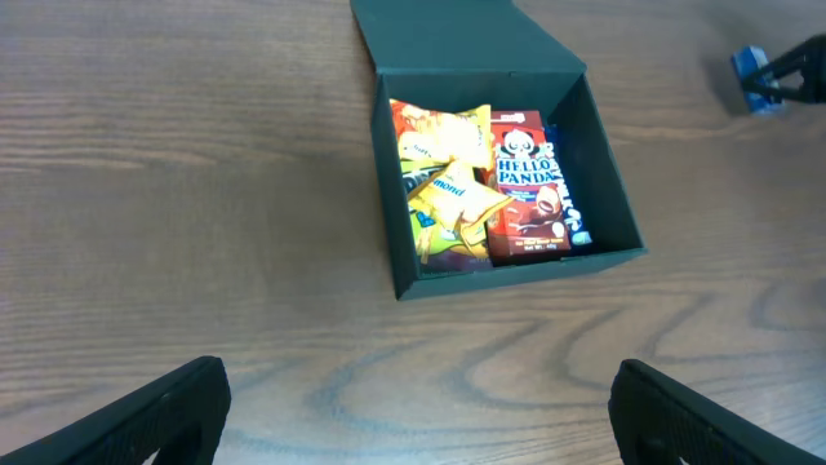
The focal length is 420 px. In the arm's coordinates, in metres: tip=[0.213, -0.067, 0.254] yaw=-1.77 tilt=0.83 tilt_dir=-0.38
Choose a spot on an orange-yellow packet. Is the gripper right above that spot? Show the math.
Orange-yellow packet: at (440, 136)
Where the gripper would land: (351, 387)
Gap right in the image ~ 0.061 m
Gap up in the image ~ 0.202 m
Image right, in the arm's axes = (cos(yaw), sin(yaw)) = (cos(-1.77), sin(-1.77)) = (-0.198, -0.980)
Image up, in the arm's axes = (-sin(yaw), cos(yaw)) = (0.980, -0.198)
Move = gap right * image right + gap up * image up = 0.061 * (-0.198, -0.980) + 0.202 * (0.980, -0.198) = (0.186, -0.100) m
New position = tip + move = (0.213, -0.067) + (0.186, -0.100) = (0.399, -0.167) m
Length of the move = sqrt(0.186**2 + (-0.100)**2) = 0.211 m
Lined up (within 0.02 m)? 0.211 >= 0.02, so no
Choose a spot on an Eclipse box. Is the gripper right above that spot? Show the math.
Eclipse box: at (462, 53)
Where the gripper would land: (351, 387)
Gap right in the image ~ 0.082 m
Gap up in the image ~ 0.292 m
Image right, in the arm's axes = (cos(yaw), sin(yaw)) = (cos(-1.77), sin(-1.77)) = (-0.198, -0.980)
Image up, in the arm's axes = (-sin(yaw), cos(yaw)) = (0.980, -0.198)
Move = gap right * image right + gap up * image up = 0.082 * (-0.198, -0.980) + 0.292 * (0.980, -0.198) = (0.270, -0.138) m
New position = tip + move = (0.213, -0.067) + (0.270, -0.138) = (0.483, -0.205) m
Length of the move = sqrt(0.270**2 + (-0.138)**2) = 0.303 m
Lined up (within 0.02 m)? 0.303 >= 0.02, so no
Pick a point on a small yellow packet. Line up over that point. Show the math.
Small yellow packet: at (457, 200)
Where the gripper would land: (351, 387)
Gap right in the image ~ 0.073 m
Gap up in the image ~ 0.141 m
Image right, in the arm's axes = (cos(yaw), sin(yaw)) = (cos(-1.77), sin(-1.77)) = (-0.198, -0.980)
Image up, in the arm's axes = (-sin(yaw), cos(yaw)) = (0.980, -0.198)
Move = gap right * image right + gap up * image up = 0.073 * (-0.198, -0.980) + 0.141 * (0.980, -0.198) = (0.124, -0.099) m
New position = tip + move = (0.213, -0.067) + (0.124, -0.099) = (0.337, -0.166) m
Length of the move = sqrt(0.124**2 + (-0.099)**2) = 0.159 m
Lined up to begin with (within 0.02 m)? 0.159 >= 0.02, so no
